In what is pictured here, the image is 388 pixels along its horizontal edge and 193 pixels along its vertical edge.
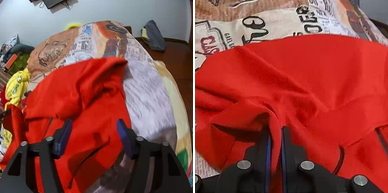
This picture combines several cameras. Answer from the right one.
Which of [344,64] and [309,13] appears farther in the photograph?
[309,13]

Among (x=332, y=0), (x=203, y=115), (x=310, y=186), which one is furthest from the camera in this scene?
(x=332, y=0)

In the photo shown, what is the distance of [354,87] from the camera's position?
0.240m

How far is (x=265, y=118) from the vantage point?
0.117 m

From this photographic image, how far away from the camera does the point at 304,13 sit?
38.2 cm

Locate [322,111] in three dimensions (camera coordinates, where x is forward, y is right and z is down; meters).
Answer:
(0.210, 0.039, 0.018)

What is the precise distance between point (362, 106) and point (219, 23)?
1.203 feet

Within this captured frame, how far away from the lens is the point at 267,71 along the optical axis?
0.239 meters

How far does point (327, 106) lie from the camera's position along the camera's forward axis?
21.6 centimetres

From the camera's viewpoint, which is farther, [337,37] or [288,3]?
[288,3]

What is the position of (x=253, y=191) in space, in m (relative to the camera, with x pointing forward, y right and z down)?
(0.063, -0.015, 0.040)

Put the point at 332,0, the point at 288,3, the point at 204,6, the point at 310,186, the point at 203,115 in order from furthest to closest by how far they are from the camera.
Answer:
the point at 332,0 → the point at 288,3 → the point at 204,6 → the point at 203,115 → the point at 310,186

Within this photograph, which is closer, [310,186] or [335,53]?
[310,186]

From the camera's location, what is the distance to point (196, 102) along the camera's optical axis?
0.214 m

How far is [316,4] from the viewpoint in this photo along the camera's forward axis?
1.337 ft

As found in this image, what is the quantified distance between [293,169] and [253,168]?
1.9 cm

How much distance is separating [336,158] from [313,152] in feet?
0.091

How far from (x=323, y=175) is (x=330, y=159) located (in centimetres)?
10.4

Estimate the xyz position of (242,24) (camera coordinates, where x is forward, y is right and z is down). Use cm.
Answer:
(38.2, -11.9, -17.7)

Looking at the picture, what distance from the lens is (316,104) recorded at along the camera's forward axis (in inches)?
8.25

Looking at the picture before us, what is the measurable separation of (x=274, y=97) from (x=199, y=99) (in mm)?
106

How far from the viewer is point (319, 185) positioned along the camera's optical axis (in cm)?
6.4

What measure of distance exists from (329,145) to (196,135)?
15.7cm
